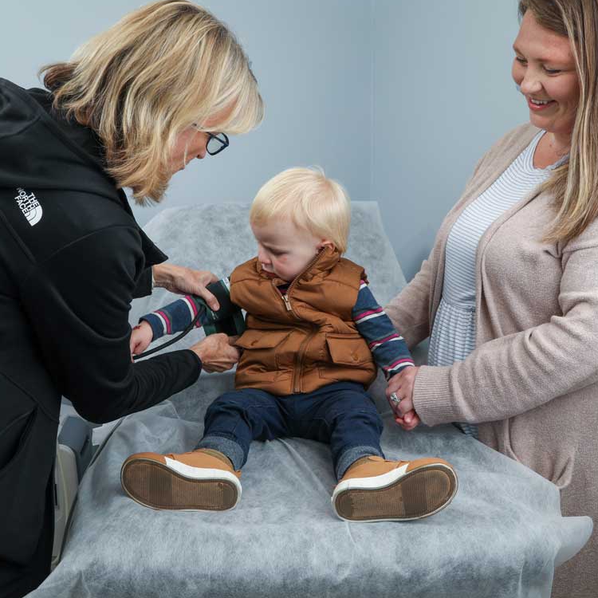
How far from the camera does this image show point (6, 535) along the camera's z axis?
1076 mm

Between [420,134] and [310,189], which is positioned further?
[420,134]

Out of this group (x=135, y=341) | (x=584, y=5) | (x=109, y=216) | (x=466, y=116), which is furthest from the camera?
(x=466, y=116)

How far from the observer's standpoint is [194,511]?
1227mm

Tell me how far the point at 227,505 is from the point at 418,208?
1.92 meters

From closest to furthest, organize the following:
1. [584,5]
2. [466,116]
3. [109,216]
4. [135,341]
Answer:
[109,216]
[584,5]
[135,341]
[466,116]

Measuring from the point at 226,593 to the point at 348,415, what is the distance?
48 centimetres

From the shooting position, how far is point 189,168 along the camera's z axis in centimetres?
260

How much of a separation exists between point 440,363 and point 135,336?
68 centimetres

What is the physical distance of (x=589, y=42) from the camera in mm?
1258

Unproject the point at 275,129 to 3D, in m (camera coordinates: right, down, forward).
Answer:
(-0.09, -0.67, 2.82)

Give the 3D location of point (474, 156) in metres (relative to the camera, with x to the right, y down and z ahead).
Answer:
(0.64, -0.52, 2.59)

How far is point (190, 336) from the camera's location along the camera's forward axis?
1.98 m

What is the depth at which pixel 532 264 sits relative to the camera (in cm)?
134

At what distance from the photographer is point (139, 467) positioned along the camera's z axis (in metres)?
1.22

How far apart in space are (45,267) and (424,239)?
82.8 inches

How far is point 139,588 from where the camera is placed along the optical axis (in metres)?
1.09

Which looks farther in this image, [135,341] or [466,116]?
[466,116]

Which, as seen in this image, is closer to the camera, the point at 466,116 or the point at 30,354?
the point at 30,354

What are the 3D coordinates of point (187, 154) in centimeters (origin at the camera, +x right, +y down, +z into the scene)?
(-19, -24, 119)

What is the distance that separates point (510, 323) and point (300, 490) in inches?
20.8

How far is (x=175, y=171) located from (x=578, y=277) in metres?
0.73

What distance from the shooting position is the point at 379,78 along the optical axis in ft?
9.93
